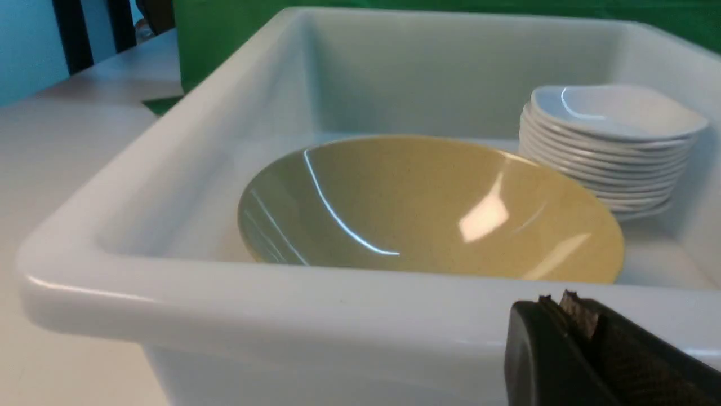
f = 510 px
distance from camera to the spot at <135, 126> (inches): 25.3
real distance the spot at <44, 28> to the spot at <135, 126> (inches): 21.4
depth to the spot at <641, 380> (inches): 3.4
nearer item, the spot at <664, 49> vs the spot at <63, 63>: spot at <664, 49>
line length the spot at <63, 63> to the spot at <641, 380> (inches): 47.7
